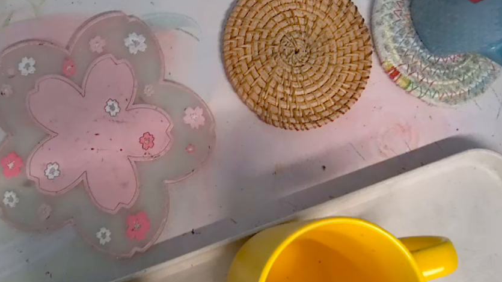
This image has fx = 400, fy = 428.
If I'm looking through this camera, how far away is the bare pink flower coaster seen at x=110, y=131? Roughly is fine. 27 cm
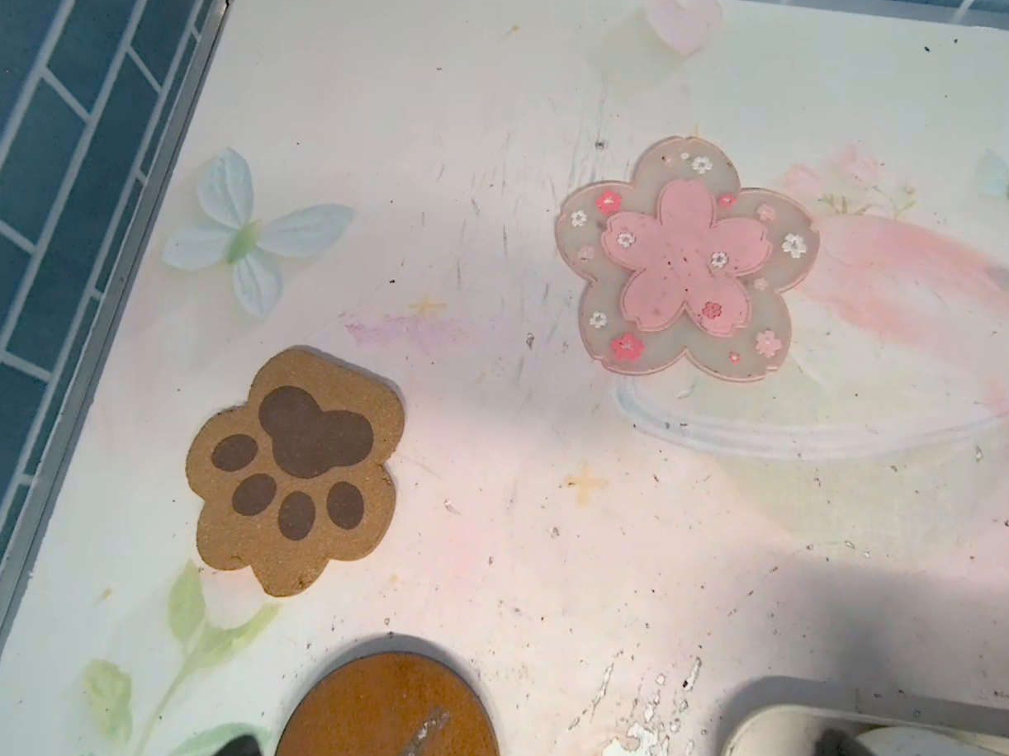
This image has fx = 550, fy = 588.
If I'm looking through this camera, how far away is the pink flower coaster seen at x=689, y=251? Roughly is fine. 34 cm
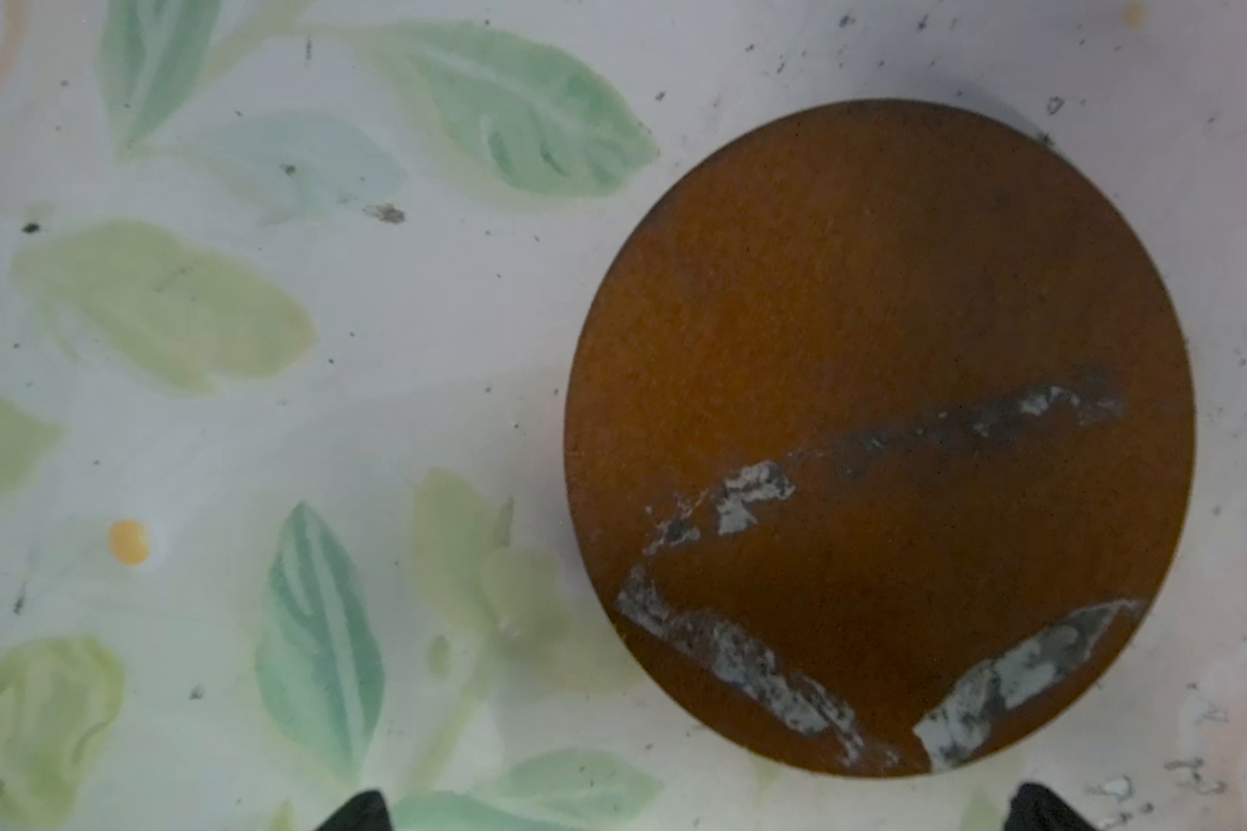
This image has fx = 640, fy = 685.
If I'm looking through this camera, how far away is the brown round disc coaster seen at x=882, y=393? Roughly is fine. 11 cm
